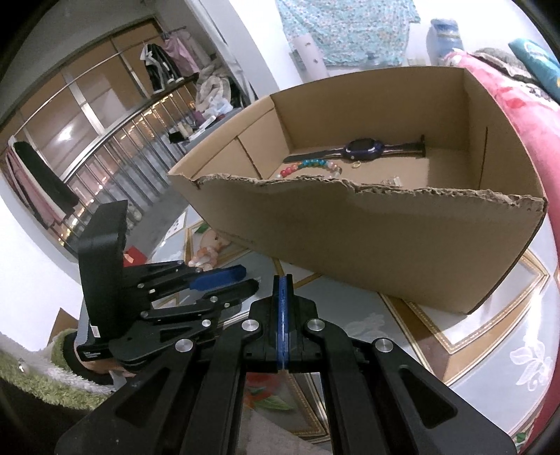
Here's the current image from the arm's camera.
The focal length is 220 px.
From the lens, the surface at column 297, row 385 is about 13 cm away.
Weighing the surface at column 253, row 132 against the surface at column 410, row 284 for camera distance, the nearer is the surface at column 410, row 284.
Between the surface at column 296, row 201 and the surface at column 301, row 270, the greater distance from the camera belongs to the surface at column 301, row 270.
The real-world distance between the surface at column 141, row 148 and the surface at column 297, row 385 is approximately 270 cm.
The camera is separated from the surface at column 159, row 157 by 216 cm.
